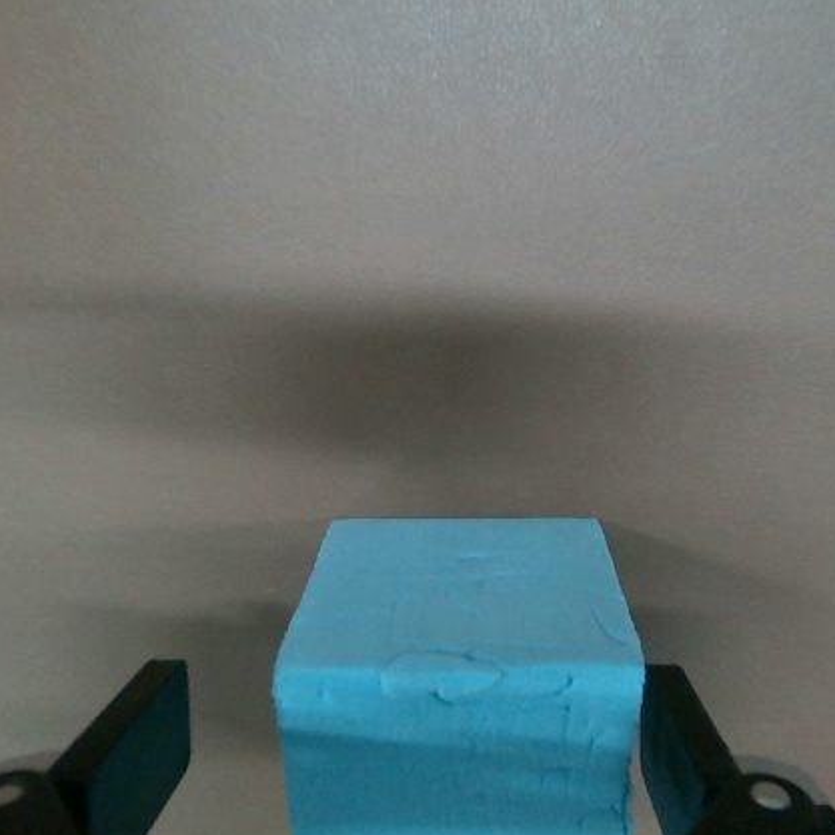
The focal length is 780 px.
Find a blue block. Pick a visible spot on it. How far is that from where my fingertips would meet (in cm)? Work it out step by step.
Where the fingertips would meet: at (418, 682), depth ≈ 16.4 cm
Blue block: at (457, 675), depth ≈ 12.1 cm
Ahead = object depth - fingertip depth = 12.1 - 16.4 = -4.3 cm
Right of the fingertips ≈ 0.9 cm
Down from the fingertips ≈ -1.7 cm
Straight-line distance = √(ahead² + right² + down²) = √((-4.3)² + 0.9² + (-1.7)²) = 4.7 cm
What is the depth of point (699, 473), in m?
0.175
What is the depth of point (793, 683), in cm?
18.8
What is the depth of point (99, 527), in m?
0.179
